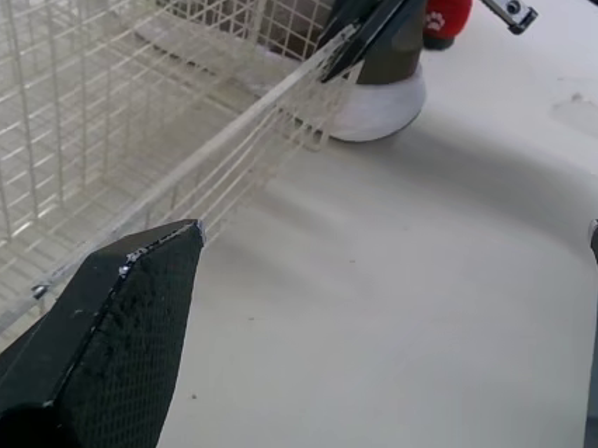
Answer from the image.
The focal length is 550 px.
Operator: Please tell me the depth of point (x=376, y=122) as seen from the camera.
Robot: 32.8 centimetres
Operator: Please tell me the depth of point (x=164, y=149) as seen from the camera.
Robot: 29.1 centimetres
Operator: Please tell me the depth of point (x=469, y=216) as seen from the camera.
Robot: 31.9 centimetres
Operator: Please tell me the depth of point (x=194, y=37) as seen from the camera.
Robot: 33.4 centimetres
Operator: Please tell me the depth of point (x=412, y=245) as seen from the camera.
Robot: 29.3 centimetres
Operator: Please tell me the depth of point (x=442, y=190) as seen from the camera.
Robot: 33.0 centimetres
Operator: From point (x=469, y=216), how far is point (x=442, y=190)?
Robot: 2.3 centimetres
